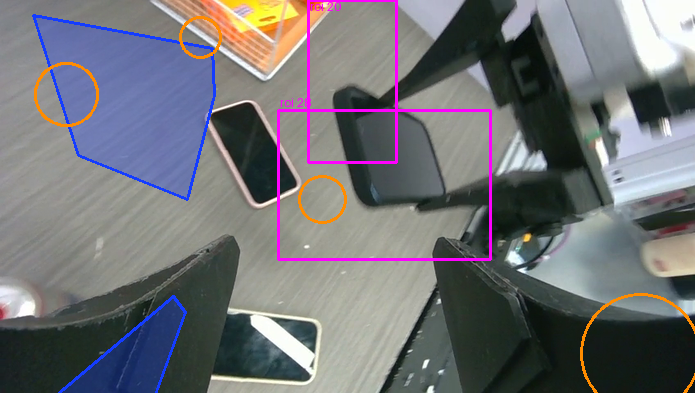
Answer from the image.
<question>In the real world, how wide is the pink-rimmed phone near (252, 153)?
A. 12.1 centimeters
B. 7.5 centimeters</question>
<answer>B</answer>
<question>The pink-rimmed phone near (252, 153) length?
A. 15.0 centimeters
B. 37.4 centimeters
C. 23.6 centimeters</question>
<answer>A</answer>
